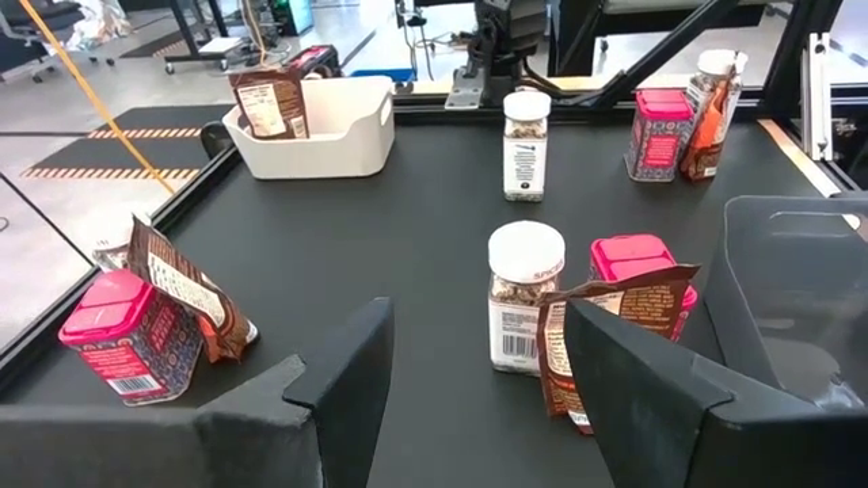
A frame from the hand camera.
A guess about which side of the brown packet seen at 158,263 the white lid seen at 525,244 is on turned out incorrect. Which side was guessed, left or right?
Left.

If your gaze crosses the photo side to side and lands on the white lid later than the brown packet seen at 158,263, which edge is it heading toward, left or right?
Right.

